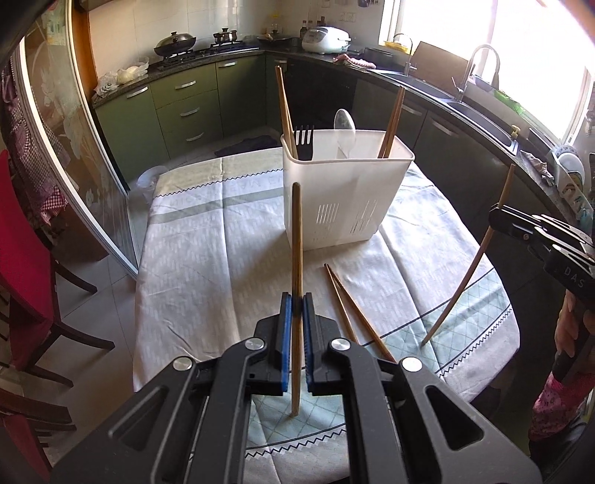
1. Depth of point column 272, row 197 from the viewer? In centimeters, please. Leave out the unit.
39.0
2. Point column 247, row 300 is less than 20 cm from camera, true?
No
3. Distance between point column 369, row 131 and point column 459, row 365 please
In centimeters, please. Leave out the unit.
34.1
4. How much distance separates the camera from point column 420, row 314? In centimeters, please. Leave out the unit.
27.6
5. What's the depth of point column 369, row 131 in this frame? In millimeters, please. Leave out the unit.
245
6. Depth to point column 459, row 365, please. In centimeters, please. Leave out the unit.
22.9
